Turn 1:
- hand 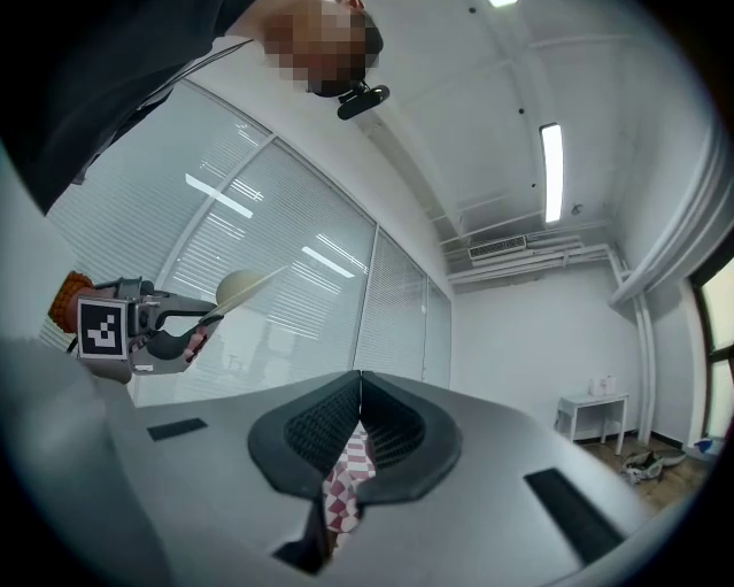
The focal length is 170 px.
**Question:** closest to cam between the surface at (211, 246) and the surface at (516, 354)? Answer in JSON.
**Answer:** {"result": "surface at (211, 246)"}

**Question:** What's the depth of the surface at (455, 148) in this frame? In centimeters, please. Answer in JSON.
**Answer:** {"result_cm": 154}

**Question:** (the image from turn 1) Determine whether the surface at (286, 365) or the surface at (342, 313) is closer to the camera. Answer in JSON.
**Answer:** {"result": "surface at (286, 365)"}

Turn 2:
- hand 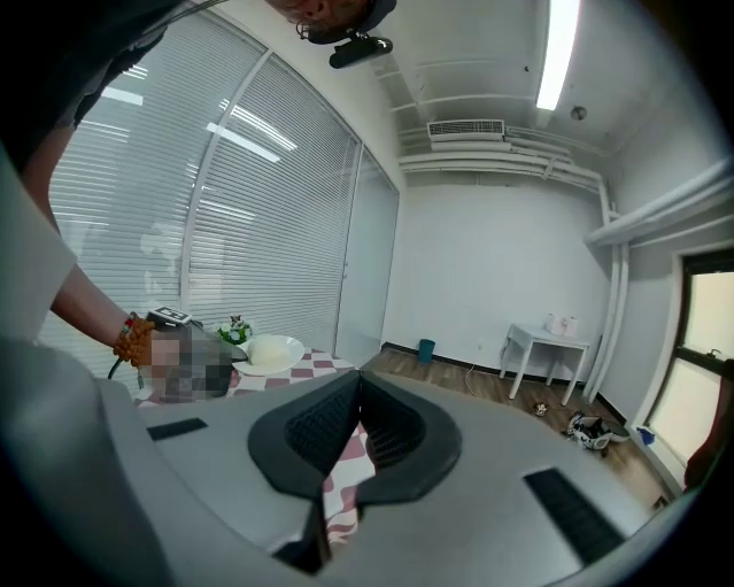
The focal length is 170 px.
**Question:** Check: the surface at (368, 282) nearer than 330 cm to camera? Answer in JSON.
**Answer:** {"result": true}

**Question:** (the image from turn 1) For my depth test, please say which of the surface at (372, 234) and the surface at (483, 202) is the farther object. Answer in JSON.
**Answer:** {"result": "surface at (483, 202)"}

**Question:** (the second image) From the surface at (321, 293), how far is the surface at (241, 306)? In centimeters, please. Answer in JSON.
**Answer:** {"result_cm": 58}

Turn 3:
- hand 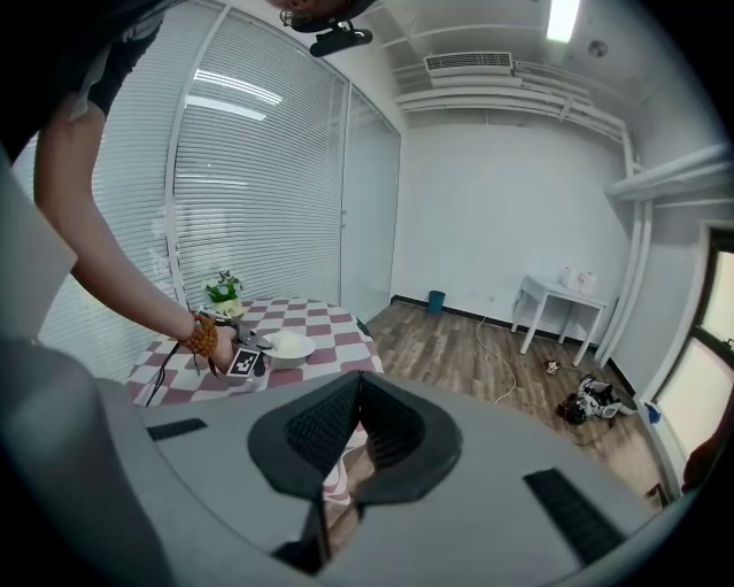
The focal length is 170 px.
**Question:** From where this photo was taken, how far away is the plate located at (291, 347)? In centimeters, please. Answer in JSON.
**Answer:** {"result_cm": 42}

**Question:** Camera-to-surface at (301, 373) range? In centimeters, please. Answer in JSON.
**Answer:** {"result_cm": 39}

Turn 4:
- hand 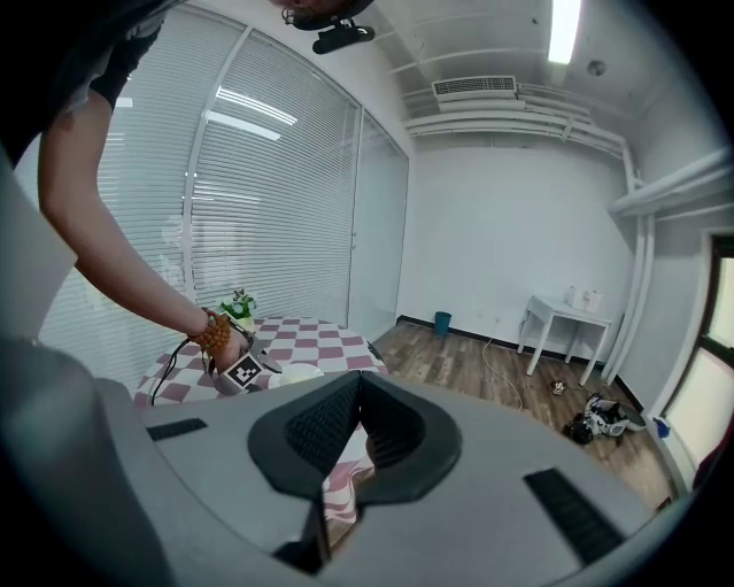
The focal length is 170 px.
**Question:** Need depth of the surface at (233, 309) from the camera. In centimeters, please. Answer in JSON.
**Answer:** {"result_cm": 55}

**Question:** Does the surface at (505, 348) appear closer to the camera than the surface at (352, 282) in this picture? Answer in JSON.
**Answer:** {"result": false}

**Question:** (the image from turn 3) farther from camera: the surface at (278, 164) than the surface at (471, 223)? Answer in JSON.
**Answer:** {"result": false}

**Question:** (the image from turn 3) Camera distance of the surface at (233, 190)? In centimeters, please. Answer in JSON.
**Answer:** {"result_cm": 62}

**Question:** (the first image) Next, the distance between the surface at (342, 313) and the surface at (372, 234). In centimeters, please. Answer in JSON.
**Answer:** {"result_cm": 78}

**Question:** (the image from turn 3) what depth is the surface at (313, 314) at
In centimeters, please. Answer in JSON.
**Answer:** {"result_cm": 69}

